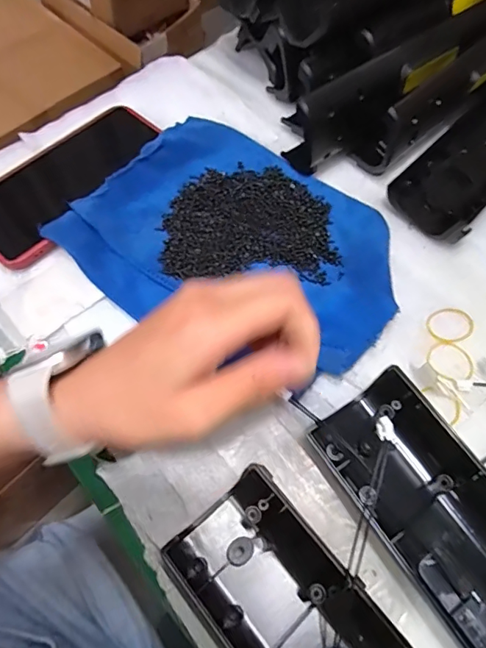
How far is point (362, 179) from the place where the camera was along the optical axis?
39.3 centimetres

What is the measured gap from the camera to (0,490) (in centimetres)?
75.8

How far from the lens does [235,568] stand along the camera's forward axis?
27.0 centimetres

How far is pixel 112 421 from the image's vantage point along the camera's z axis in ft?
0.719

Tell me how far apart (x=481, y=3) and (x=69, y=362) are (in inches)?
16.51

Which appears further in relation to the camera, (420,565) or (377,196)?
(377,196)

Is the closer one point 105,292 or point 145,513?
point 145,513

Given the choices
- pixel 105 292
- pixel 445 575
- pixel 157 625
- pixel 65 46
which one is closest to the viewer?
pixel 445 575

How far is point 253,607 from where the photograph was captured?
262 mm

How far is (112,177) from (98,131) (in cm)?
23.4

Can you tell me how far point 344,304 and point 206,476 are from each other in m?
0.146

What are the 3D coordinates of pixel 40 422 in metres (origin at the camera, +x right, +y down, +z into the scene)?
(-0.095, 0.046, 0.228)

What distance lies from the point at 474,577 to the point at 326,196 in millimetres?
273

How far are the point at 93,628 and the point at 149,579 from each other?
5.6 centimetres

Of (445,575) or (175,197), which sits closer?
(445,575)

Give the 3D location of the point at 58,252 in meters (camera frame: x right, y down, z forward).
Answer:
(-0.136, -0.053, 0.355)

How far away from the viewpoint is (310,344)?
0.730ft

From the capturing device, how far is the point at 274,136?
41.5cm

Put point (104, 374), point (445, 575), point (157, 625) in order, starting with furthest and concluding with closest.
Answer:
point (157, 625) → point (445, 575) → point (104, 374)

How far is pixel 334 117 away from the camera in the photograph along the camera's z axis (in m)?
0.349

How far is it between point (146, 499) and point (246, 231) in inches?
7.72

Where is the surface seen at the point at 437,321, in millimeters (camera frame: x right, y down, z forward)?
(137, -2, 331)

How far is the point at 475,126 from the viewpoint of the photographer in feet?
1.313
